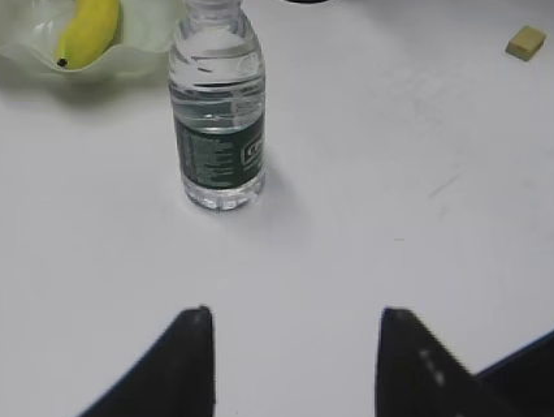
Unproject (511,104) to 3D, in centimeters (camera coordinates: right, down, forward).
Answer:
(19.1, -8.4, 51.8)

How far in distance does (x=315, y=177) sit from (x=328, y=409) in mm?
169

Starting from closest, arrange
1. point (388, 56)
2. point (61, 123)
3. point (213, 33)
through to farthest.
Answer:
1. point (213, 33)
2. point (61, 123)
3. point (388, 56)

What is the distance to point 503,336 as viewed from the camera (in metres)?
0.392

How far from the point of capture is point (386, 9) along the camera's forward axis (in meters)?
0.596

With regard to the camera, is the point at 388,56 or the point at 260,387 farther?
the point at 388,56

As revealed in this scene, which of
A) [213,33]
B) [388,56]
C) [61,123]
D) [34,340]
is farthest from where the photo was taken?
[388,56]

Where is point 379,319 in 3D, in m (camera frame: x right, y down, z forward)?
(0.063, 0.068, 0.396)

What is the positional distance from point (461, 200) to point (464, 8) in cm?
23.8

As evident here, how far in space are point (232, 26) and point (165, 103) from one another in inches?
6.98

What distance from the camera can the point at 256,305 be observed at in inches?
15.73

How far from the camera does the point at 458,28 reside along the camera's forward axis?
58.1 centimetres

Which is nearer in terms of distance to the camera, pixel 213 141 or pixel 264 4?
pixel 213 141

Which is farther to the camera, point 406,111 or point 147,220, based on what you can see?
point 406,111

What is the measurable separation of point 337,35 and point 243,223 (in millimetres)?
226

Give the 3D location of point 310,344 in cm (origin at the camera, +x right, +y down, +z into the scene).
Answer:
(2.0, 8.1, 38.4)

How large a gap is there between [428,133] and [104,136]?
0.249 meters

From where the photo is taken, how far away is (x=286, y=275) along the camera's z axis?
41.3 cm

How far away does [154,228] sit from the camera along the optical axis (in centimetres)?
43.3

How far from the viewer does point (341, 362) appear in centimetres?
37.8

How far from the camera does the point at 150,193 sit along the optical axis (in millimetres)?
452

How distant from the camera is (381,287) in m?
0.410

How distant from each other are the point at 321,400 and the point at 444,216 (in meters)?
0.159
